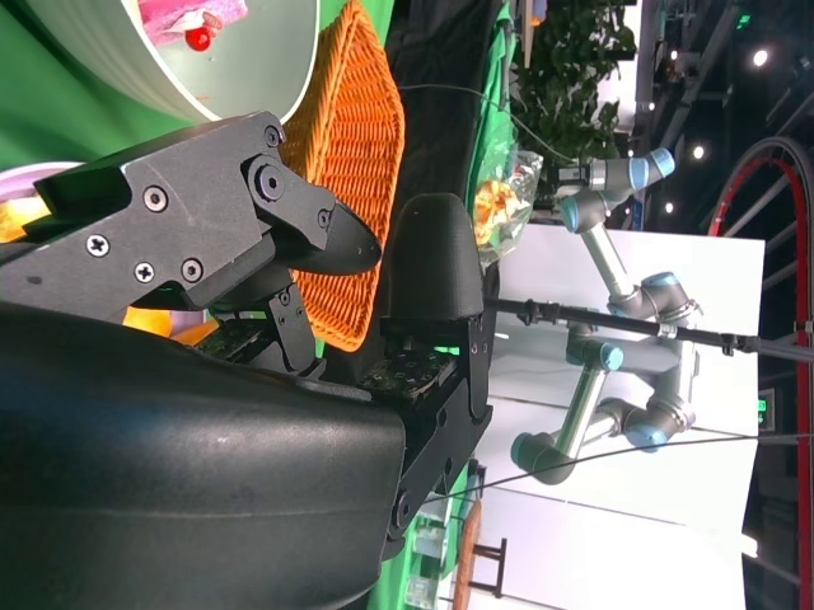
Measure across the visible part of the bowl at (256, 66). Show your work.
Actual size: about 12.3 cm
Edges: (80, 61), (313, 61)
Size in pixels = 313 - 80 = 233 px
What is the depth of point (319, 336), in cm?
42.0
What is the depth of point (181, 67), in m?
0.300
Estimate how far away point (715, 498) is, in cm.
167.4
